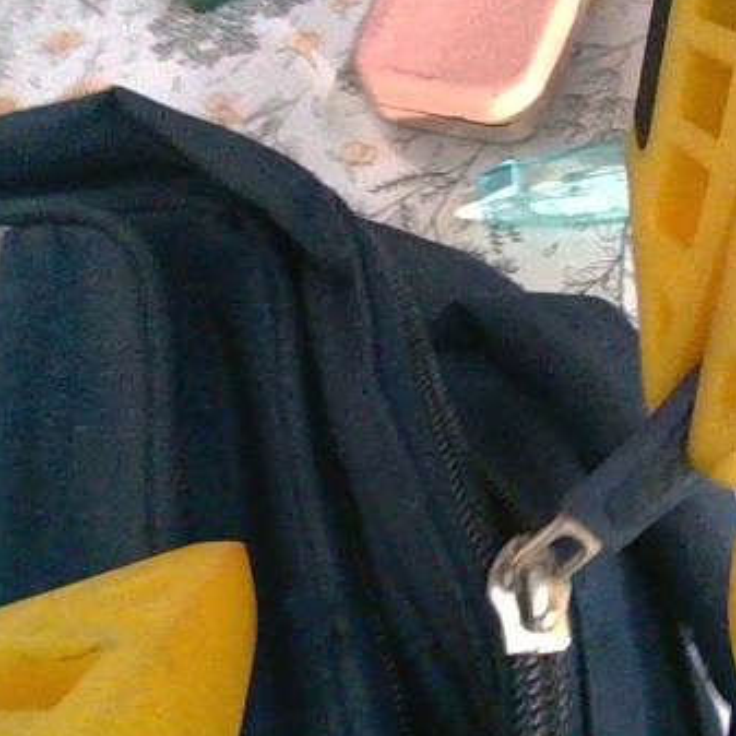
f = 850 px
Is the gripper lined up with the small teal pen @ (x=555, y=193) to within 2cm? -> no
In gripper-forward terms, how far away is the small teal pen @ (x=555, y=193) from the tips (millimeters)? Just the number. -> 179
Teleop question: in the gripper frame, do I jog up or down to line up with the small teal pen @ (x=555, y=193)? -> down
